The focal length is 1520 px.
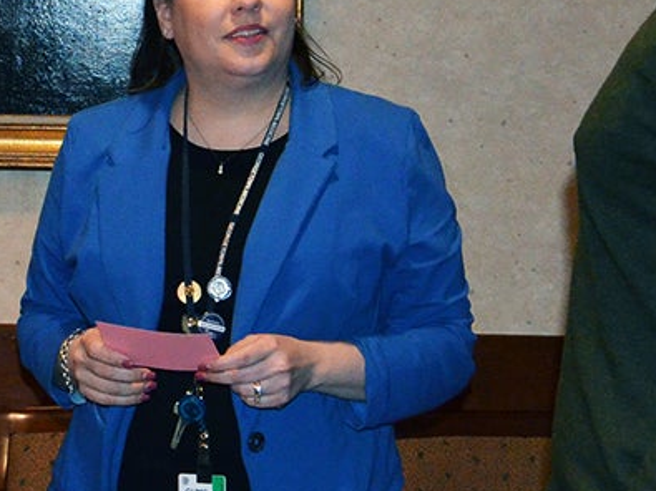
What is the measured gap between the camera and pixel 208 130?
2.73 metres

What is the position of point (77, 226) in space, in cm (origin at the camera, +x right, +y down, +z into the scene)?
(-46, -3, 274)

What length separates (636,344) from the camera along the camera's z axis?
65.5 inches

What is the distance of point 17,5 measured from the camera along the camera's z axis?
138 inches

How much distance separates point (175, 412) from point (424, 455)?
1062 millimetres

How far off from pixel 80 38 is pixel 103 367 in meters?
1.28

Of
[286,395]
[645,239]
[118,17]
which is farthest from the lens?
[118,17]

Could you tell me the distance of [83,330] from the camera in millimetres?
2685

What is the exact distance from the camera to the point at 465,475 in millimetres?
3537

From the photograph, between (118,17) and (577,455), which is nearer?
(577,455)

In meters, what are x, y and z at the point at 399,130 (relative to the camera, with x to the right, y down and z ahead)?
(0.12, -0.20, 2.72)

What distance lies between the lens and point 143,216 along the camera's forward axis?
8.61ft

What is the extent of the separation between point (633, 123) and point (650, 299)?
7.2 inches

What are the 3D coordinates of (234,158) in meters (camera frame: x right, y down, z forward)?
(-0.16, -0.15, 2.69)

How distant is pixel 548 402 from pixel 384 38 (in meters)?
0.96

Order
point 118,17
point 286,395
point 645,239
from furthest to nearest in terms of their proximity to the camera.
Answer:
point 118,17, point 286,395, point 645,239

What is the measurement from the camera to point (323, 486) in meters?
2.58

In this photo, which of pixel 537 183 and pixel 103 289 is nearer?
pixel 103 289

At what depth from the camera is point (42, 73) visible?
3.53 meters

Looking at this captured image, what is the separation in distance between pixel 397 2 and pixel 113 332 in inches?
59.5

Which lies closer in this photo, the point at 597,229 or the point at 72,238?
the point at 597,229

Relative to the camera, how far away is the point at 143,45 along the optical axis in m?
2.90

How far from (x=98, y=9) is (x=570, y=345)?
2003 mm
